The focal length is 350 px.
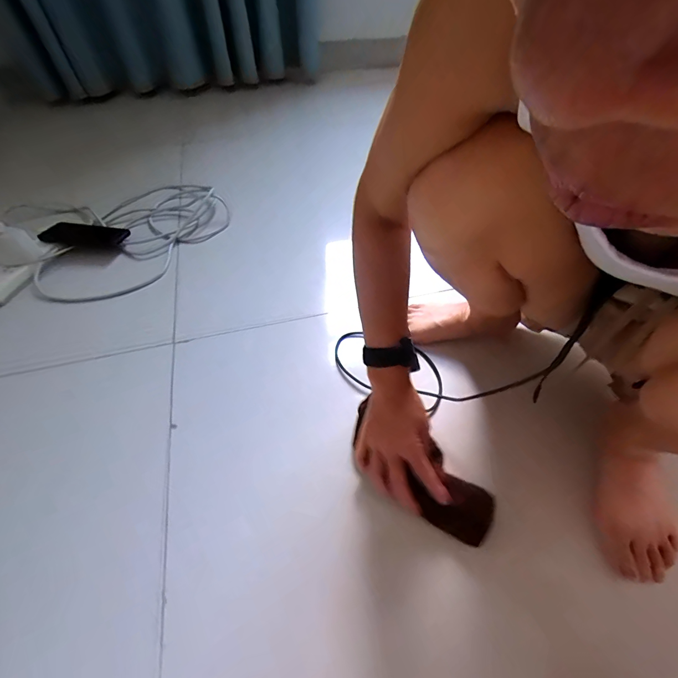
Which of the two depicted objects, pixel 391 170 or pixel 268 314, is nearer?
pixel 391 170

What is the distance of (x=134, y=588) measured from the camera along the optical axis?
0.538m

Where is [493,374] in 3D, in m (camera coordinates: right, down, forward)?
(0.279, 0.063, 0.631)

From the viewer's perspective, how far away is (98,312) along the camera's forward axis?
0.695 metres

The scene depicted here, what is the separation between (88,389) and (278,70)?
1.570 m

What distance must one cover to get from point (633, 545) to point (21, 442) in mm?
875

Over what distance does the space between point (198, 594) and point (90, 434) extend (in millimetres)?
311

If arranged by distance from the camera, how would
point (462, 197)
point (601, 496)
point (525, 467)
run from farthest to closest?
point (525, 467)
point (601, 496)
point (462, 197)

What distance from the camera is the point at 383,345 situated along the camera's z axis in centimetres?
43.4

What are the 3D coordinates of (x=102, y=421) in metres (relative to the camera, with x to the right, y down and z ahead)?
(-0.400, 0.140, 0.591)

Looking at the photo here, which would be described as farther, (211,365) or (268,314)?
(268,314)

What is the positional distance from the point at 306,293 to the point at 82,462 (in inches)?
40.46

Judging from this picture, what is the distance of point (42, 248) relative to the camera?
29.72 inches

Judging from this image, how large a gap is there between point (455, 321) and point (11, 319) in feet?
2.583

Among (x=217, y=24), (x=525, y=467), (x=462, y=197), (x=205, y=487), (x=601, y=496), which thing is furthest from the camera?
(x=217, y=24)

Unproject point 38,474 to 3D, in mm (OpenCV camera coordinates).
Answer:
(-477, 216, 556)

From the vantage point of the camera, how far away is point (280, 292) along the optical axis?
53.51 inches

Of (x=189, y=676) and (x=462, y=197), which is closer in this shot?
(x=462, y=197)

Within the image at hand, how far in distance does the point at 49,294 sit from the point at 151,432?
0.360m

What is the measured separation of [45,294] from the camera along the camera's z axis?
2.253 ft

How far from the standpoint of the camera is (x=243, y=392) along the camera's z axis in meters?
0.656

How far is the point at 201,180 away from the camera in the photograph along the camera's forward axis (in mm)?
1072

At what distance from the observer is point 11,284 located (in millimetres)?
714
